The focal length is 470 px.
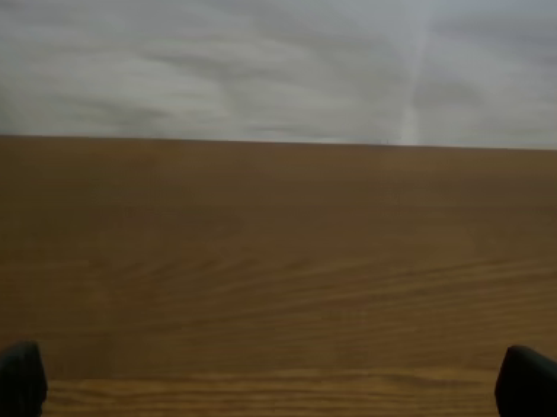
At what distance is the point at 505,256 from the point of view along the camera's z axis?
45.2cm

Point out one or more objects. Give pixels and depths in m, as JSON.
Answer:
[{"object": "pale grey wall", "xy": [275, 25], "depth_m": 0.572}]

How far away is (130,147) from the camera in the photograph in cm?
59.6

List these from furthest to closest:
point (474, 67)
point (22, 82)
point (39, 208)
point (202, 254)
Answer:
point (474, 67)
point (22, 82)
point (39, 208)
point (202, 254)

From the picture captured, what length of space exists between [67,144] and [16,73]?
10.4 cm

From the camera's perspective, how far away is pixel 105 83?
585mm

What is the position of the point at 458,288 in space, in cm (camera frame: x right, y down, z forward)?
(15.3, 6.8, 40.7)

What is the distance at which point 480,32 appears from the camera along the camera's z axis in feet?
1.974

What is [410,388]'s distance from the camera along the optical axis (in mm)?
312

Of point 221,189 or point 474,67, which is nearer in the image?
point 221,189

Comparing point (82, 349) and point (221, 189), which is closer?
point (82, 349)

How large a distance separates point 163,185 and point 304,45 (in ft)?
0.818

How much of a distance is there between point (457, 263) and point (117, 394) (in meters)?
0.309

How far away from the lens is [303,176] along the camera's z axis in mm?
564

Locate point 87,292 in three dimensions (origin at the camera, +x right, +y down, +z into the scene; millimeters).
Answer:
(-148, 66, 363)

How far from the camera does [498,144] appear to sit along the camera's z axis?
690 millimetres

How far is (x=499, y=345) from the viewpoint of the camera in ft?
1.155

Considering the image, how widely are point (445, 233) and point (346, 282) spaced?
14.2 cm
